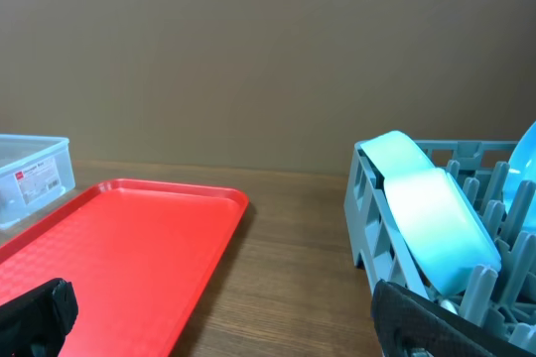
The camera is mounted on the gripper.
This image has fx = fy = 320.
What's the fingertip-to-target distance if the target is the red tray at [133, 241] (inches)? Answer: 15.1 inches from the fingertips.
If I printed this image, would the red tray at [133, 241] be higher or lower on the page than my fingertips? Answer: The red tray at [133, 241] is higher in the image.
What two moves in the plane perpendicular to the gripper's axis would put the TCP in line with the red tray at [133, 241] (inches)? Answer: The gripper should go 5.1 inches left and 7.8 inches down.
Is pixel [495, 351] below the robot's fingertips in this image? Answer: Yes.
